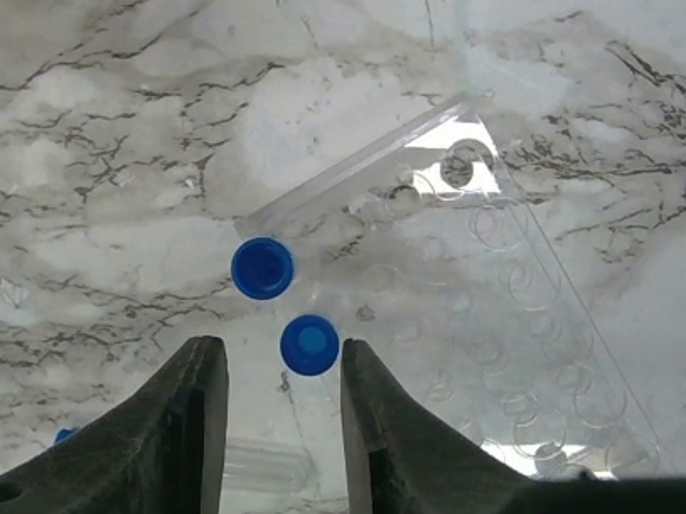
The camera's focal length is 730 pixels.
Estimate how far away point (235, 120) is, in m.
0.241
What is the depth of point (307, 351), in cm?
15.5
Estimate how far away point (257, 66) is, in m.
0.240
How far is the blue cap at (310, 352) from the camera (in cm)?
15.8
